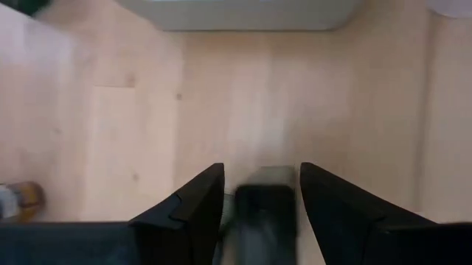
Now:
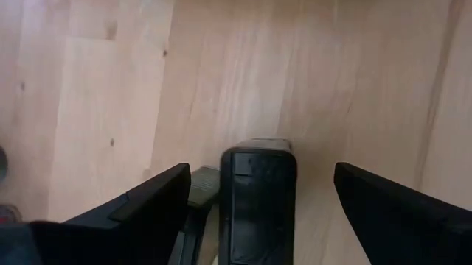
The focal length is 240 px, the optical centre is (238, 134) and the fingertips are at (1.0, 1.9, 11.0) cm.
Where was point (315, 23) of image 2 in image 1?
[310, 58]
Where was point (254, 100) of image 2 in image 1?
[260, 132]
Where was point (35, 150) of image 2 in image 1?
[68, 186]
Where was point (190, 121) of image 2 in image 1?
[203, 156]
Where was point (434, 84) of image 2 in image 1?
[421, 108]
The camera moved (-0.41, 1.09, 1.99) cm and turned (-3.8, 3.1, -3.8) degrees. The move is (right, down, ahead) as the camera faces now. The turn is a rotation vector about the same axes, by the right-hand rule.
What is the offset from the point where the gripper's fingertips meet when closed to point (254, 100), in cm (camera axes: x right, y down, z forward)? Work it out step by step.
In image 1: (260, 132)
Lens distortion: small
With the camera's turn undone = (260, 132) rotated by (3.8, -3.1, 3.8) degrees = (248, 117)
Parallax in y = 117 - 100 = 17 px
Pixels from centre = 117 - 134 = -17 px
Depth = (focal length * move down - pixels from centre * move ahead) / parallax = (240 * 1.09 - (-17) * 1.99) / 17 = (261.6 - (-33.83)) / 17 = 295.43 / 17 = 17.4 cm
Right of the camera = (x - centre x) * depth / focal length = (254 - 238) * 17.4 / 240 = 1.2 cm
Down from the camera = (y - centre y) * depth / focal length = (100 - 134) * 17.4 / 240 = -2.5 cm
Offset = (right, down, depth) - fingertips = (1.2, -2.5, 17.4) - (1.0, 1.9, 11.0) = (0.2, -4.4, 6.4) cm
Is that point where the fingertips would close? no
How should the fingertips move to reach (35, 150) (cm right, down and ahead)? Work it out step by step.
In image 1: (68, 186)
Lens distortion: small, but the point shifts too little to triangulate reliably
Depth by eye ≈ 20.7 cm
Right of the camera ≈ -17.8 cm
Down from the camera ≈ 1.4 cm
Offset = (right, down, depth) - fingertips = (-17.8, 1.4, 20.7) - (1.0, 1.9, 11.0) = (-18.8, -0.5, 9.7) cm
Is that point where the fingertips would close? no
